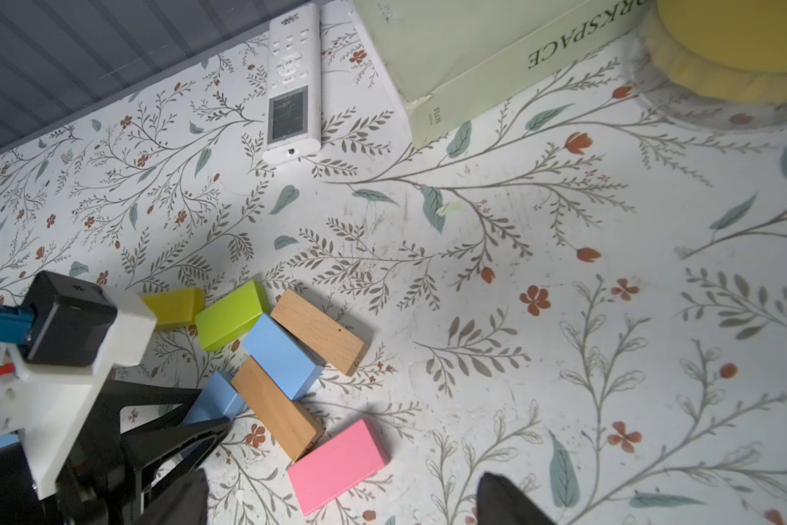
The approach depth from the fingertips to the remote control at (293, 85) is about 29.7 cm.
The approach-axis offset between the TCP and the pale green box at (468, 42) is 21.6 cm.
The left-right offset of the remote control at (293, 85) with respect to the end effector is 5.2 cm to the left.
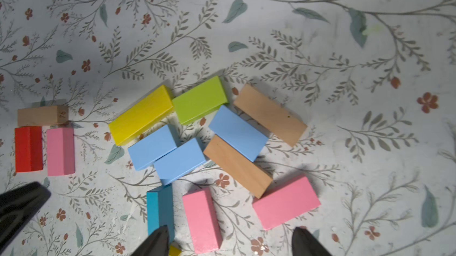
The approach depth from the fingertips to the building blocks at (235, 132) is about 11.1 cm.
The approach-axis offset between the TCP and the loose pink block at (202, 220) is 7.6 cm.
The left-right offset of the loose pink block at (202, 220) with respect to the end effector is 3.4 cm to the left.
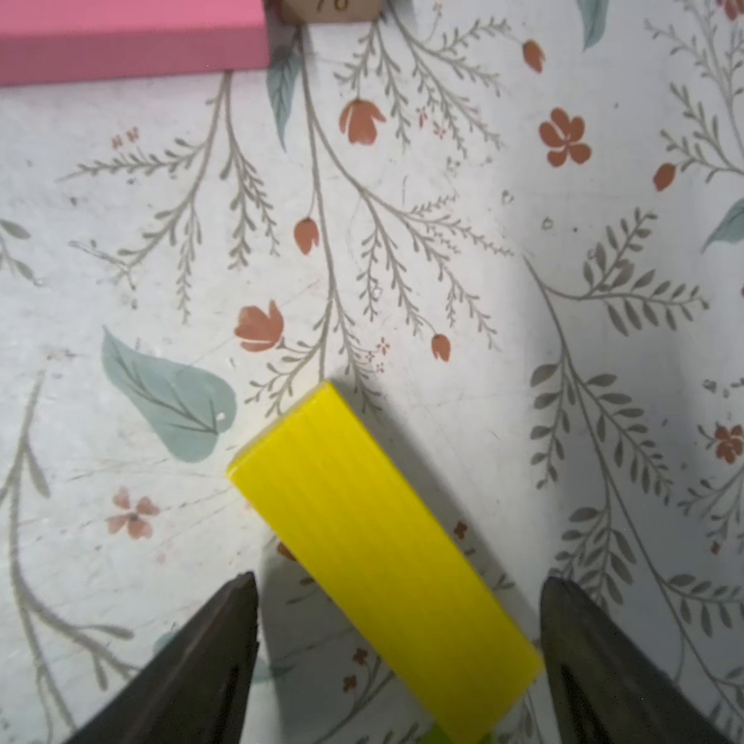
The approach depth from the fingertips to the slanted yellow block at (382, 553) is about 0.6 cm.
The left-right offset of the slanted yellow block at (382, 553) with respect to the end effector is 0.6 cm to the left.
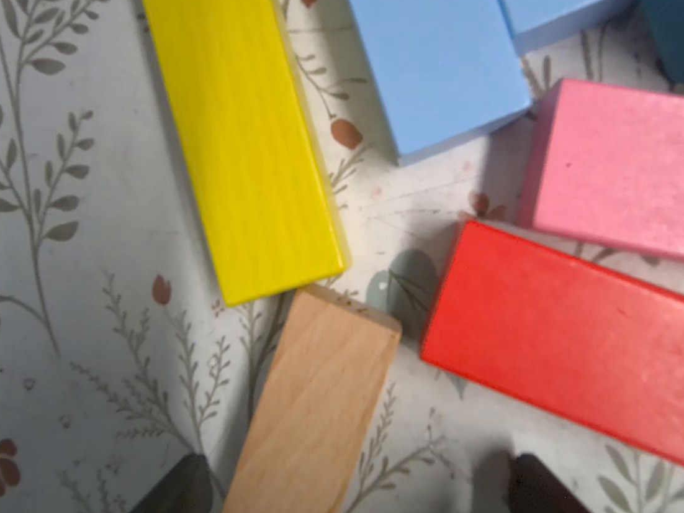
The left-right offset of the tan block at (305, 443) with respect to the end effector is 1.1 cm to the left.
